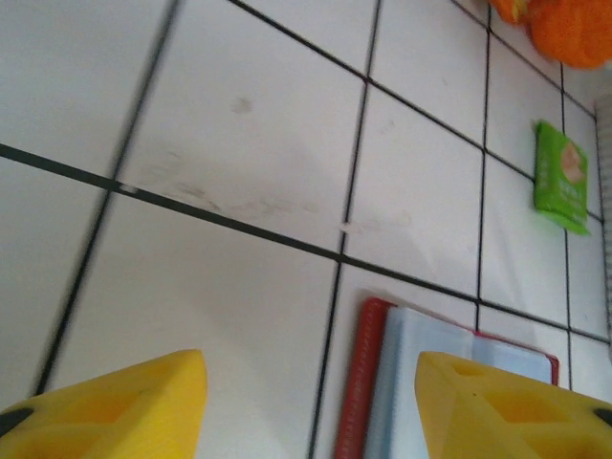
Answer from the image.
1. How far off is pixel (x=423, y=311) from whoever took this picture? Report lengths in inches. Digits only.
7.7
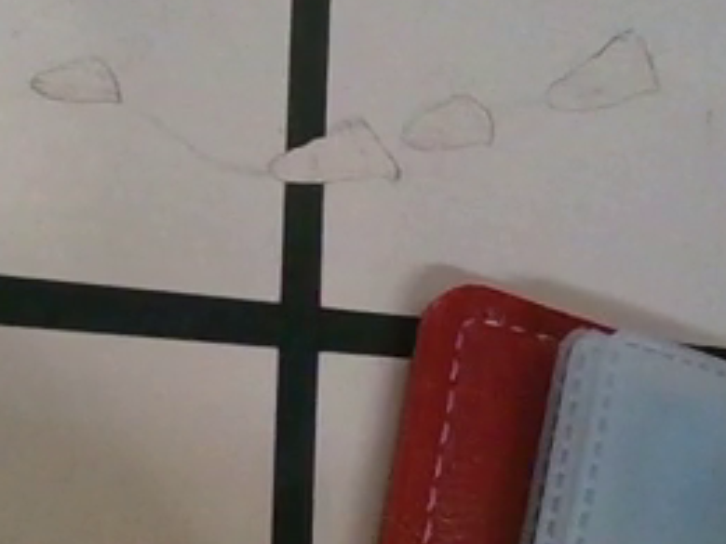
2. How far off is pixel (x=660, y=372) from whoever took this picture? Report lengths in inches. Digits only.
3.9
